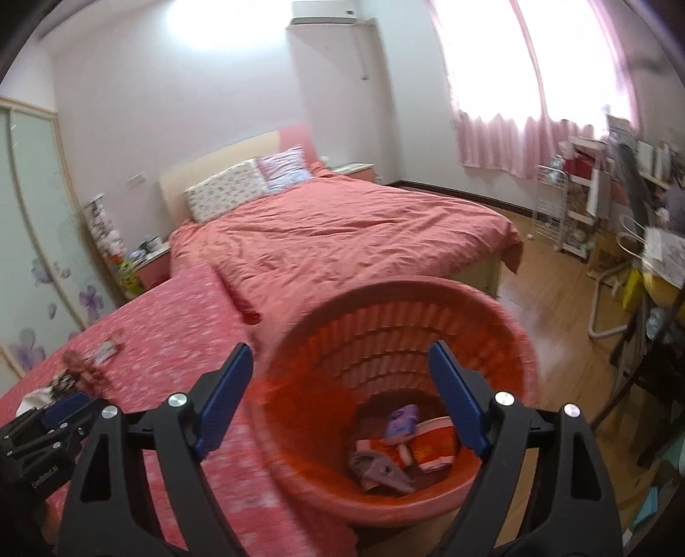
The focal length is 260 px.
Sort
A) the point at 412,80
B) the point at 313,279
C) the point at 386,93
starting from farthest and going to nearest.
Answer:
the point at 386,93 → the point at 412,80 → the point at 313,279

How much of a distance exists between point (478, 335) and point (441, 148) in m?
2.690

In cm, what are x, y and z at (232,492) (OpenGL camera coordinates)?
(-8.1, -15.9, -13.7)

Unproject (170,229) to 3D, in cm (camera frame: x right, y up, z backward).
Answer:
(-159.3, 47.6, -205.7)

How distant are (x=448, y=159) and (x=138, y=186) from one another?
9.930 feet

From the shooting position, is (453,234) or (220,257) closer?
(453,234)

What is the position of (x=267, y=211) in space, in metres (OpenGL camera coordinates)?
(-0.508, 0.476, -1.733)

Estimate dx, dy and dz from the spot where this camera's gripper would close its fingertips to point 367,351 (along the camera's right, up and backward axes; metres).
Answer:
(0.039, -0.069, -0.253)

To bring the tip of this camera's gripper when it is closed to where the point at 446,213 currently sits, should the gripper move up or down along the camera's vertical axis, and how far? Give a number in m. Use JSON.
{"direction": "up", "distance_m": 0.324}

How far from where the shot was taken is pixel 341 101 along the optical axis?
94.10 inches

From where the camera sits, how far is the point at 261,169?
212.3cm

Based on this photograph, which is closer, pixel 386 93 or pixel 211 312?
pixel 211 312

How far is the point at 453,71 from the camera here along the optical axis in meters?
1.678

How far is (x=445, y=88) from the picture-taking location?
1.899 m

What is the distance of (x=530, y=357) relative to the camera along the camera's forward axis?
18.5 centimetres

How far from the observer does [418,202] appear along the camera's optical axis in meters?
1.229

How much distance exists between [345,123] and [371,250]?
2.289 meters

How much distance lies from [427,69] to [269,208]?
2.126 meters

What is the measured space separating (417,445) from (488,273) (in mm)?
968

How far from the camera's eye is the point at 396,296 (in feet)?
1.101

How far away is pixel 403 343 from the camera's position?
374 millimetres

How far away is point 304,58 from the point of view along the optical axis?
197.7 centimetres

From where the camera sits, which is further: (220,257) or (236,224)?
(236,224)

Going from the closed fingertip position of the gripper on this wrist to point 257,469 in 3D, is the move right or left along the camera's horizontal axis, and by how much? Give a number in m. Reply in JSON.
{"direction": "left", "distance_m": 0.065}

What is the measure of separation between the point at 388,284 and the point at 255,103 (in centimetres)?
251.9

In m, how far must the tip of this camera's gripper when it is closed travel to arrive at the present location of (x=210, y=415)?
0.074

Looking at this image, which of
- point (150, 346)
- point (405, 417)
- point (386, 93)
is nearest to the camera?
point (150, 346)
